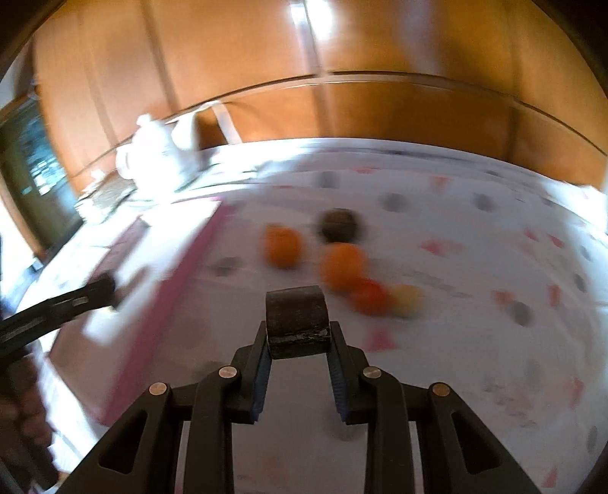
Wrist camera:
Less than 10 centimetres between the lens and the spot at (x=455, y=170)? True or false?

false

Determine whether the spot at (x=129, y=273) is positioned at a distance of less than 12 centimetres from the camera. True or false?

false

What is the distance between the camera and the spot at (x=124, y=372)? Report lengths in centimeters.

16.3 centimetres

Which object lies further away from the lens, the spot at (x=182, y=104) or the spot at (x=446, y=165)?

the spot at (x=182, y=104)

